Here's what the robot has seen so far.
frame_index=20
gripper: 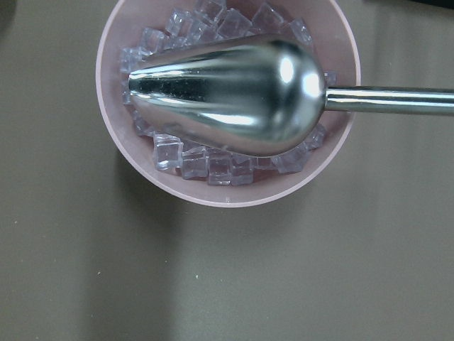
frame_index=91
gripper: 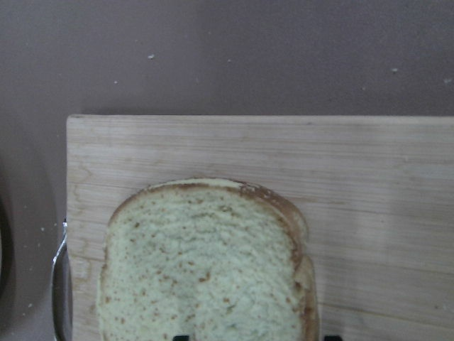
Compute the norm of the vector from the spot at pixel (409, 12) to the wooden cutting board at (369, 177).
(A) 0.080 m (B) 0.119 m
A
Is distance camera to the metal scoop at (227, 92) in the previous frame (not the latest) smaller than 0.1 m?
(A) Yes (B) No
B
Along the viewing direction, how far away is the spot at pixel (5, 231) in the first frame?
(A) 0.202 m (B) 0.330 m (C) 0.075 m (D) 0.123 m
B
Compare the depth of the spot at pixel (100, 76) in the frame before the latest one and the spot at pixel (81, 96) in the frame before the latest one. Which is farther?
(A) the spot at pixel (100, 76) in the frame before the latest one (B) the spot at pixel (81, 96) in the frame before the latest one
B
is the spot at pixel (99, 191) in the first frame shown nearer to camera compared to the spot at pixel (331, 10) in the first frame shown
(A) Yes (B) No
B
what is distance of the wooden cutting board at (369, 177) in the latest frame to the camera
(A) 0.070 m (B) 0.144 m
B
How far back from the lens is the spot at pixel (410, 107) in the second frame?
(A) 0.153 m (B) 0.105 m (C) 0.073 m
A
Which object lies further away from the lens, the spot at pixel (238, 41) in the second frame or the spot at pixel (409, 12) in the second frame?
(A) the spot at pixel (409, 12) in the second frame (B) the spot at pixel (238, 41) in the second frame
B
